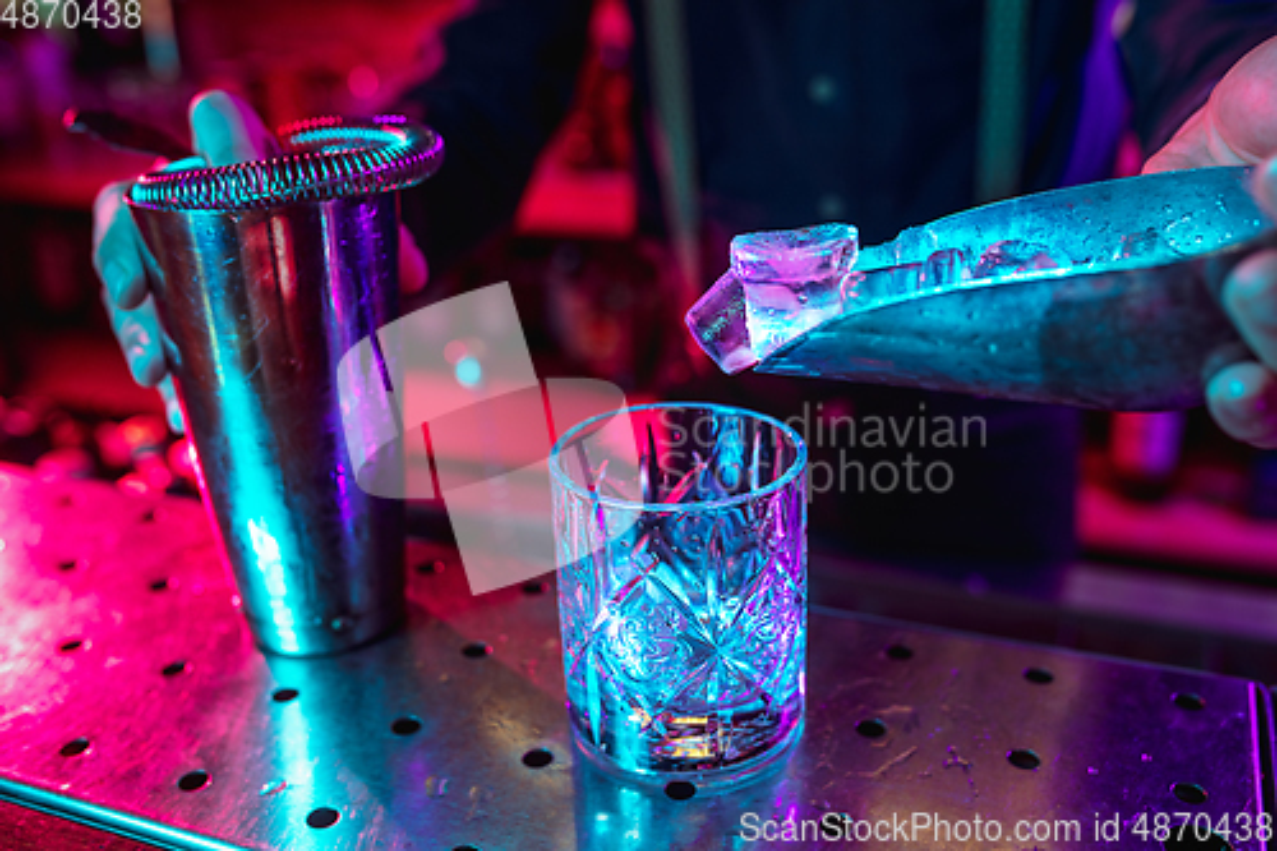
width across the crystal tumbler glass ... 77 mm
required jaw opening for the metal cocktail shaker ... 78 mm
the ice cube near column 793, row 279 width, estimated ... 35 mm
longest side of the glass rim ... 80 mm
